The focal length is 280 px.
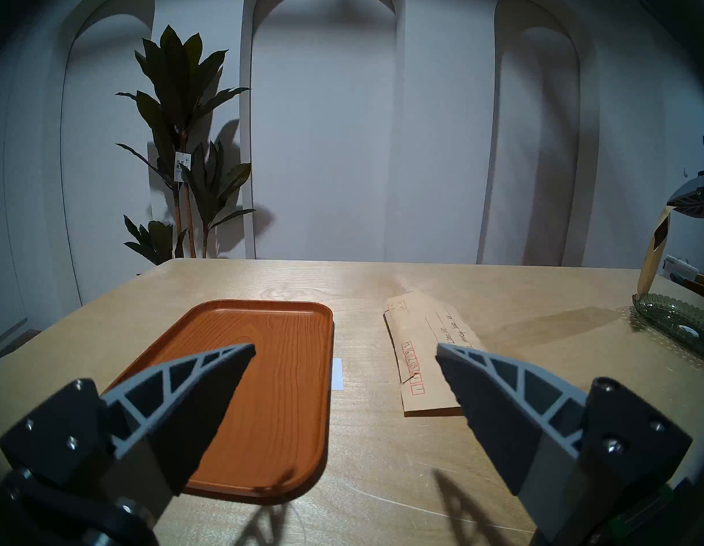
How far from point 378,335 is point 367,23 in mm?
1736

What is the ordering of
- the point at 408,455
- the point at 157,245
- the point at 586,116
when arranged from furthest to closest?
the point at 586,116 > the point at 157,245 > the point at 408,455

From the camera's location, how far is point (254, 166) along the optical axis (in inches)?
58.82

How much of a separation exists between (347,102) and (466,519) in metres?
1.675

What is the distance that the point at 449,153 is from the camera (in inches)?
54.83

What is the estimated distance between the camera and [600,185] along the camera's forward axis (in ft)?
4.897

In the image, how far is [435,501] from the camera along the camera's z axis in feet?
0.445

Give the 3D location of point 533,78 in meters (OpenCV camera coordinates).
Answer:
(1.127, -1.195, 1.466)

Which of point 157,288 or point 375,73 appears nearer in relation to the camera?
point 157,288

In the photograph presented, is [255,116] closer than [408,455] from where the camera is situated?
No

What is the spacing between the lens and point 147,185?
1445mm

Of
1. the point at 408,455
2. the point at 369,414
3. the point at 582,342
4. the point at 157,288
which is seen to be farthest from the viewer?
the point at 157,288

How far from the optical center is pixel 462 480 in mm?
147

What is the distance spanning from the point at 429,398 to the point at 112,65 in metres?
2.176

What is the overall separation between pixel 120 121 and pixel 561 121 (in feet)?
8.789

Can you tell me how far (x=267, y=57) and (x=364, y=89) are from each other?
1.793 feet

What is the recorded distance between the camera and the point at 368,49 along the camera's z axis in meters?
1.354

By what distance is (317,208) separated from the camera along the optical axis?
158.3 centimetres

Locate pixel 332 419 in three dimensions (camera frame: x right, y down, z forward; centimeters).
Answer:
(-1.4, 10.4, 19.4)

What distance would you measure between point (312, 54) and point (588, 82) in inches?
68.25

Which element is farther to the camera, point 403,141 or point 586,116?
point 586,116

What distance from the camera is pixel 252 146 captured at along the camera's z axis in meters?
1.461

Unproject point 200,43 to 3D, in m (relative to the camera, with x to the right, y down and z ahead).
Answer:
(-0.568, -0.857, 0.869)
